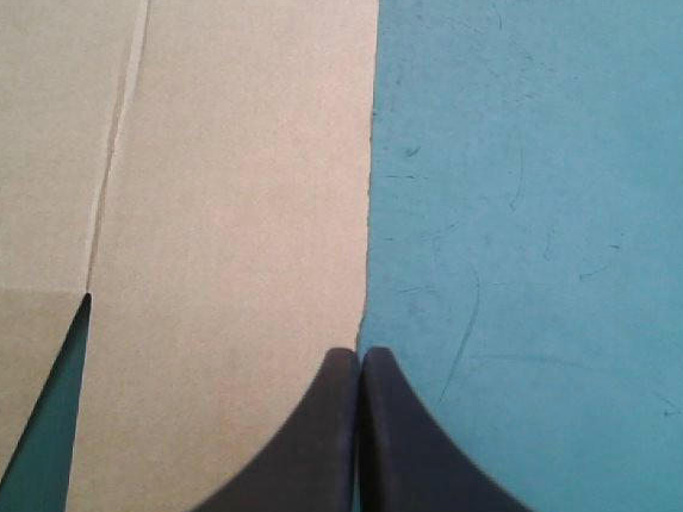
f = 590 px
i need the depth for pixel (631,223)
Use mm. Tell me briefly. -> Around 229 mm.
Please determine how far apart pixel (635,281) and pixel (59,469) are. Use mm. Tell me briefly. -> approx 208 mm
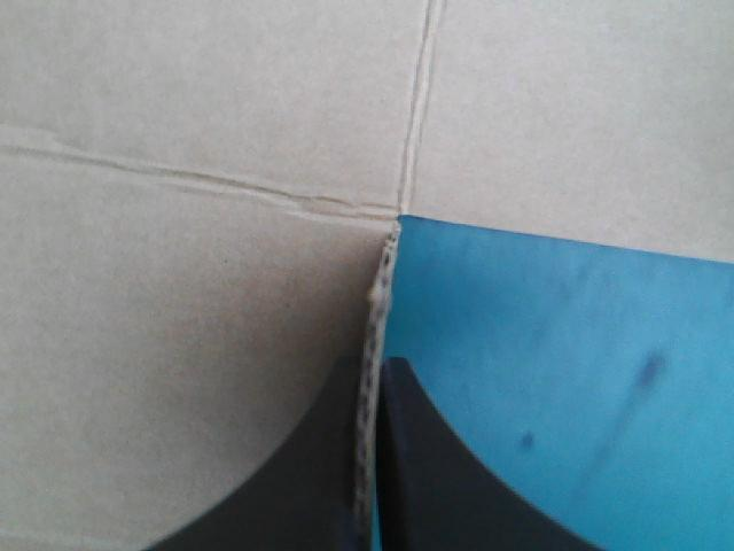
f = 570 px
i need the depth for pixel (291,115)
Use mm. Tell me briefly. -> Around 141 mm.
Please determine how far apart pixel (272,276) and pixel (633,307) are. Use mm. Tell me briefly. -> approx 95 mm
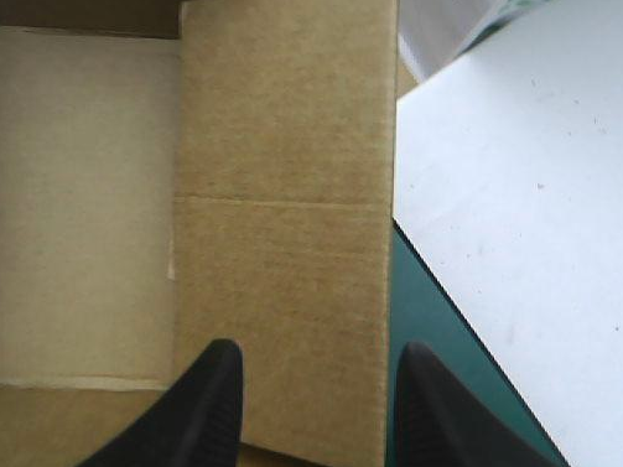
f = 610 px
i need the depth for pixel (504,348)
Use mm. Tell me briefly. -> Around 360 mm.
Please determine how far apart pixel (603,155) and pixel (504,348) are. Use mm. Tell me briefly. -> approx 133 mm
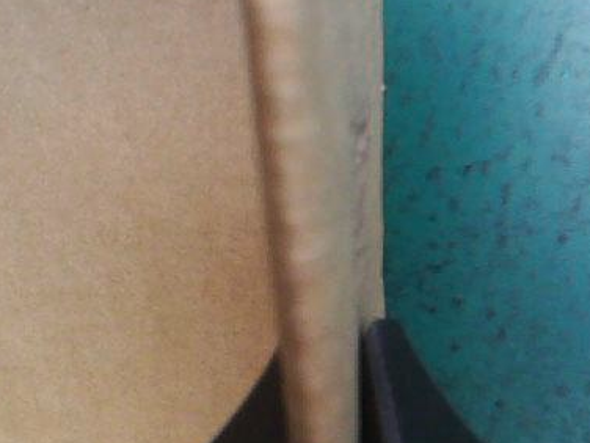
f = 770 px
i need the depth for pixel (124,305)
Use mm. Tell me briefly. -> Around 183 mm.
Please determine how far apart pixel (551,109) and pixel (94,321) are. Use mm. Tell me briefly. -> approx 127 mm
